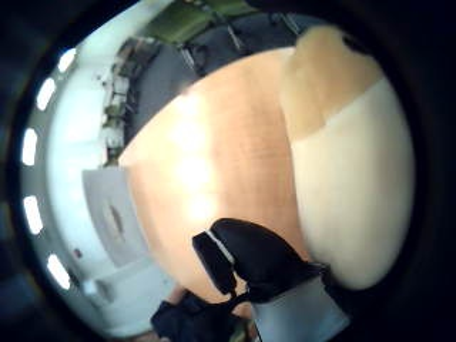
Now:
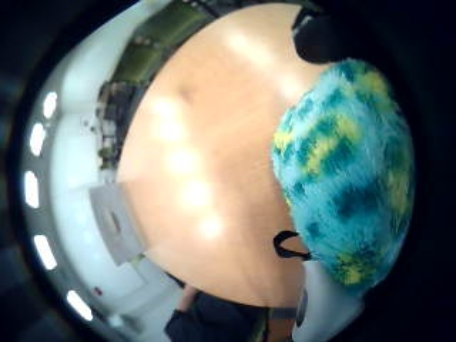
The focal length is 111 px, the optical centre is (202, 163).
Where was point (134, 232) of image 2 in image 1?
[139, 234]
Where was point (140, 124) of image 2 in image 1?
[213, 116]
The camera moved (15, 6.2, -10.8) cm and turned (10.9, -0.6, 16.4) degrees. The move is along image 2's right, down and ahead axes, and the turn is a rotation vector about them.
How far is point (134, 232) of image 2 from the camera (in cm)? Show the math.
In image 1: (139, 234)
Lens distortion: too large to triangulate
Depth by eye ≈ 35.9 cm
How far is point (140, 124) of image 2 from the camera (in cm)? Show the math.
In image 1: (213, 116)
Lens distortion: too large to triangulate
Depth by eye ≈ 23.4 cm
